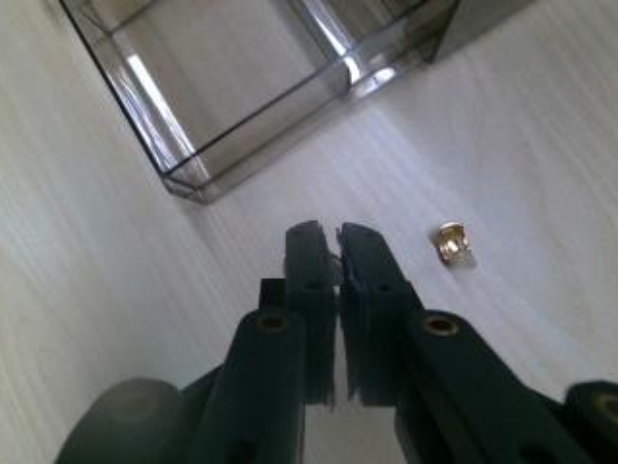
Out of the point at (358, 242) and the point at (112, 296), which is closer in? Tell me briefly.
Answer: The point at (358, 242), by the look of it.
In this photo, does the point at (230, 289) lie less than 30 cm from the point the shot was taken from? True or false?
Answer: true
Does the gap between the lens and the point at (510, 68) exceed 27 cm? True or false?
Answer: false
How far does the small gold clip seen at (452, 240) lie from the point of view of this shot? Tell me briefly.
Answer: 14.3 cm, roughly.
How far does the camera sit from the point at (68, 302)? Answer in a sentence.
Answer: I'd say 15.4 cm.
What is the Euclidean distance between the small gold clip seen at (452, 240) and the point at (112, 296)? Tell me briefly.
Answer: Somewhere around 12.3 cm.
